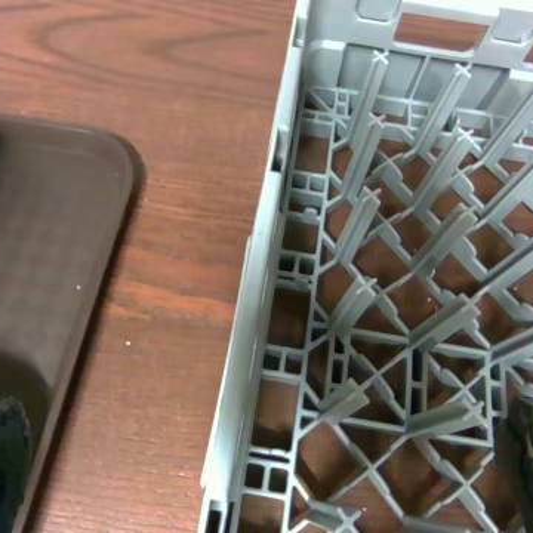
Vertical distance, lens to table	31 centimeters
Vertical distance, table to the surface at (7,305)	0 centimeters
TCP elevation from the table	21 centimeters
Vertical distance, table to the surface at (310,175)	2 centimeters
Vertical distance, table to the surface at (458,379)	2 centimeters
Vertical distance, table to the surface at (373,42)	7 centimeters
